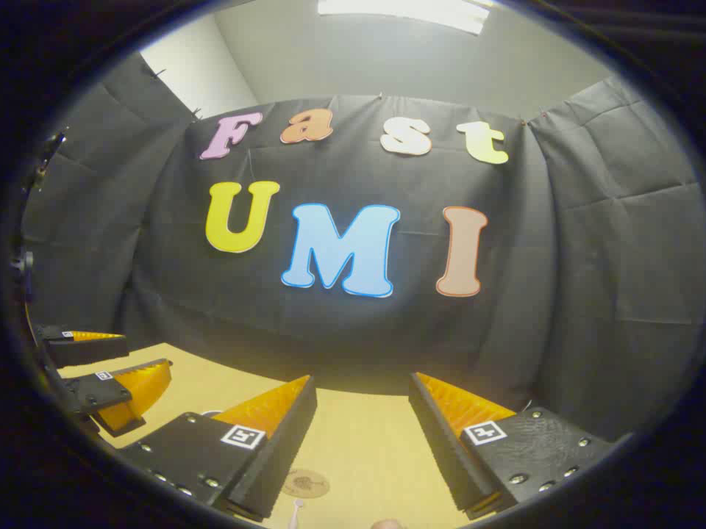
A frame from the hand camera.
Q: What's the range from the camera to pixel (418,366)?
A. 35 centimetres
B. 24 centimetres
C. 76 centimetres
D. 52 centimetres
A: D
Q: Please report the distance between the lens and pixel (404,109).
A. 58 centimetres
B. 115 centimetres
A: A
Q: Please compute the straight-line distance between pixel (309,283) and pixel (418,366).
A. 23 centimetres
B. 35 centimetres
A: B
Q: Tell me how far into the scene pixel (537,199) sits, measured from the camera.
A. 114 centimetres
B. 52 centimetres
C. 24 centimetres
D. 11 centimetres
A: B
Q: So how far away from us is pixel (289,209) in this picture?
A. 344 centimetres
B. 189 centimetres
C. 57 centimetres
D. 104 centimetres
A: C
Q: Need depth of pixel (210,200) from the camera.
A. 36 centimetres
B. 97 centimetres
C. 59 centimetres
A: C
Q: What depth would a depth sensor at the camera report for pixel (309,283)?
A. 29 centimetres
B. 55 centimetres
A: B
